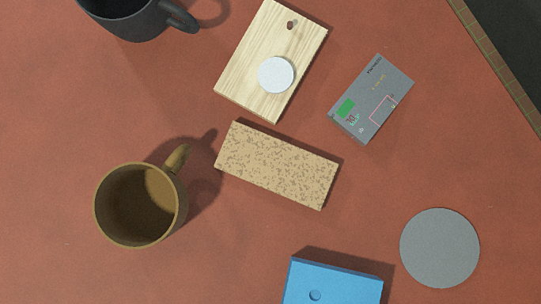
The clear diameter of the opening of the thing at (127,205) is 8.0 cm.
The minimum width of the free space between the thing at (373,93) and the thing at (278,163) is 3.3 cm.
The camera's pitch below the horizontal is 87°.
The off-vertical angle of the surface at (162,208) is 90°.
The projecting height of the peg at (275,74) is 1.0 cm.
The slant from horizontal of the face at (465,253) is 0°.
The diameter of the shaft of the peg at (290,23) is 0.7 cm.
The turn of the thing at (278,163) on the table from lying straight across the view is 22°.
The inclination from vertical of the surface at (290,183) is 90°.
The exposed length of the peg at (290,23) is 1.5 cm.
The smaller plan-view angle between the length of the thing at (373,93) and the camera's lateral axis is 50°.
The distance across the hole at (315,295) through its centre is 1.2 cm.
